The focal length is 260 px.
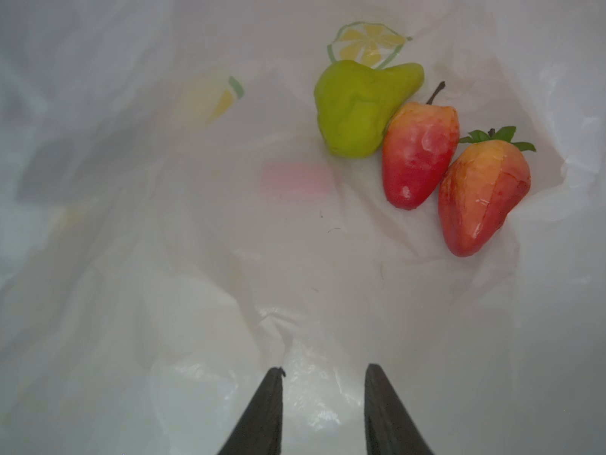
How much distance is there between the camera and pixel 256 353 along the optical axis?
193 mm

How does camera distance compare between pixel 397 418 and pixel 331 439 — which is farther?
pixel 331 439

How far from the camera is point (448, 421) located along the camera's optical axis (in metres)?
0.17

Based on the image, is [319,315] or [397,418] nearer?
[397,418]

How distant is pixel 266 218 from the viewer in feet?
0.75

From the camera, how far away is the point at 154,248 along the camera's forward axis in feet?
0.76

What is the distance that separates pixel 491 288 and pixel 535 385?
0.06 m

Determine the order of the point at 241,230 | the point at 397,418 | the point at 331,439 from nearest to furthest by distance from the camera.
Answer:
the point at 397,418, the point at 331,439, the point at 241,230

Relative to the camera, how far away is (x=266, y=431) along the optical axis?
0.211 feet

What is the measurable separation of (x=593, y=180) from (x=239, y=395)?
31.1 centimetres

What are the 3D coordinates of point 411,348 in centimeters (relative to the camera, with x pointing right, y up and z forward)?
(7.7, -8.1, 18.2)

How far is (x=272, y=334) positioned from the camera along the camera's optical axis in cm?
19.6

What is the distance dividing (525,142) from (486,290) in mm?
126

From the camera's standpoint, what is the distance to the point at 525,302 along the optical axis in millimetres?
182

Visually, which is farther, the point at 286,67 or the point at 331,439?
the point at 286,67

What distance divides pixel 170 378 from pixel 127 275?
0.308 feet

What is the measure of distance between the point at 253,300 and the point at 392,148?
0.15 m

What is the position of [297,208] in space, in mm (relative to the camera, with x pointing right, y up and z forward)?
(-5, 15, 228)

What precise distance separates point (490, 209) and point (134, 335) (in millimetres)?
284

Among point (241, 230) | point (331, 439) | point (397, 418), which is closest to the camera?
point (397, 418)

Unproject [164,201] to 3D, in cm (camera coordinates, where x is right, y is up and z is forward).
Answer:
(-13.3, 2.3, 24.3)

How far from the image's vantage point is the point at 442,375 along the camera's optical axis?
6.88 inches

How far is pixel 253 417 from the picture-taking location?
66 millimetres
